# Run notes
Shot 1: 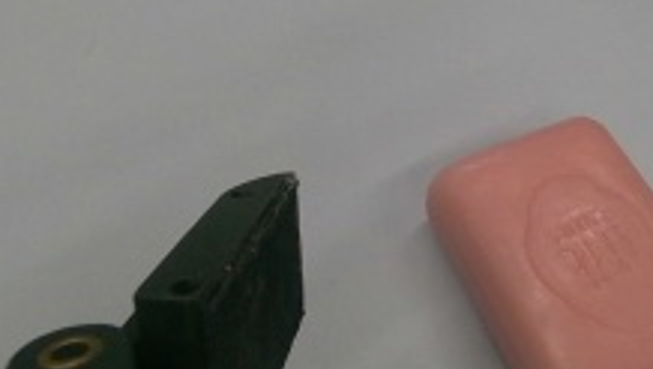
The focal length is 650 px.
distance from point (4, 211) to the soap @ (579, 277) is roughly 6 inches
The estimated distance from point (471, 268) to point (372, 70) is 3 inches.
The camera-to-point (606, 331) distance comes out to 5 inches.
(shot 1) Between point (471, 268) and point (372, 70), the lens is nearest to point (471, 268).
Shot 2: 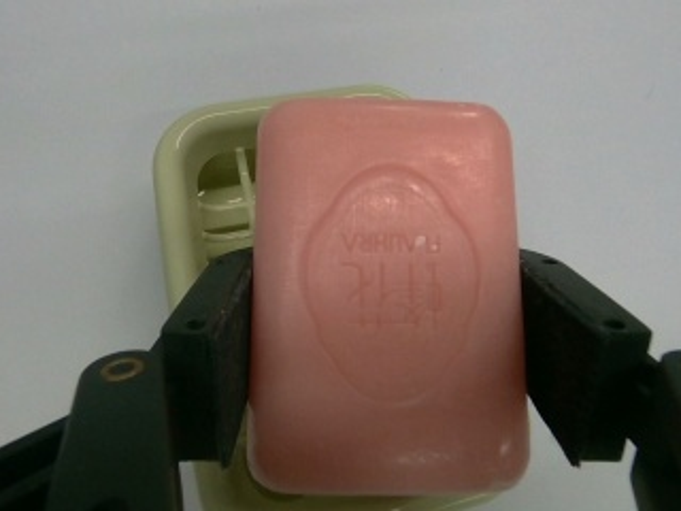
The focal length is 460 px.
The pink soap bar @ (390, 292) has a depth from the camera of 3 inches.
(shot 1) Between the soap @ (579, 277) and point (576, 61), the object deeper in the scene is point (576, 61).
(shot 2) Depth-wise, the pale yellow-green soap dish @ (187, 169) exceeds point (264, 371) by 2 inches.
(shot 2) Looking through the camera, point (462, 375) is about 3 inches away.
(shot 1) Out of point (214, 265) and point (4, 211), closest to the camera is point (214, 265).
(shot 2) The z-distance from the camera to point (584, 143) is 7 inches.
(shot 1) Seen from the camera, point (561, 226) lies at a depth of 6 inches.
